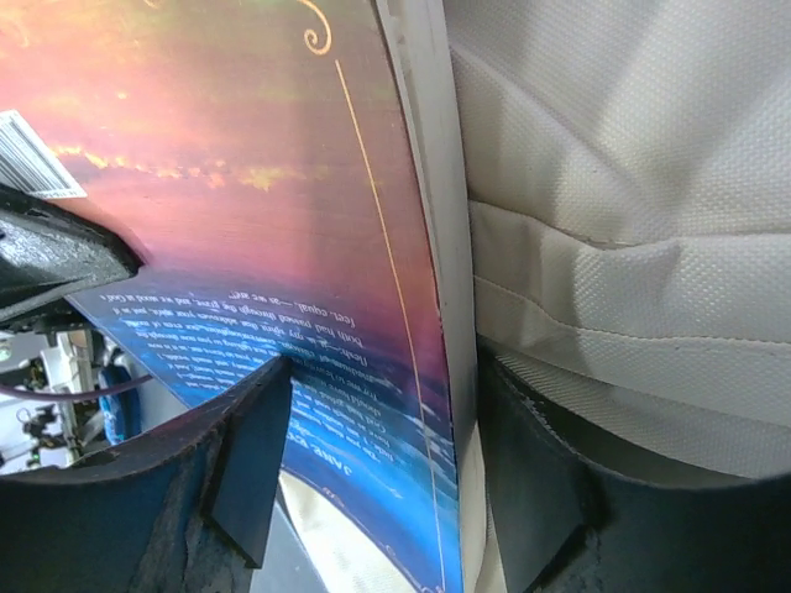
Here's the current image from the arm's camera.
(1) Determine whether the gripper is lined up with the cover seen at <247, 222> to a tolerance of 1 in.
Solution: no
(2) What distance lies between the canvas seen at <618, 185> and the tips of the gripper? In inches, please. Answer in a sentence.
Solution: The distance from the fingertips to the canvas seen at <618, 185> is 3.4 in.
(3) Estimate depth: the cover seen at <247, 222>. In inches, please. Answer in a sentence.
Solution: The estimated depth of the cover seen at <247, 222> from the camera is 4.2 in.
